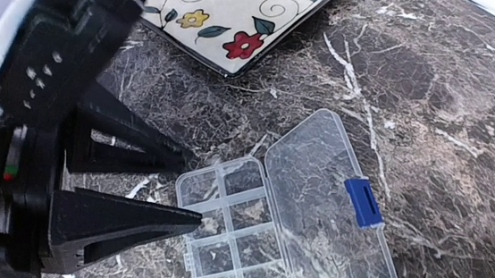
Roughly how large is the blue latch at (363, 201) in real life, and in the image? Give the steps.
True span ≈ 2.6 cm
Opposite edges: (355, 178), (372, 226)
Apparent span = √((372 - 355)² + (226 - 178)²) = 51 px
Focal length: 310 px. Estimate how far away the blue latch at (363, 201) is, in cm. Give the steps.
Depth = focal length · true span / apparent span = 310 · 2.6 / 51 = 15.8 cm
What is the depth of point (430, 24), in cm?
26.8
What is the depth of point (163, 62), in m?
0.296
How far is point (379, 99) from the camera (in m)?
0.241
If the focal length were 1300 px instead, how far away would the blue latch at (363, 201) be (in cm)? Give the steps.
Depth = focal length · true span / apparent span = 1300 · 2.6 / 51 = 66.3 cm
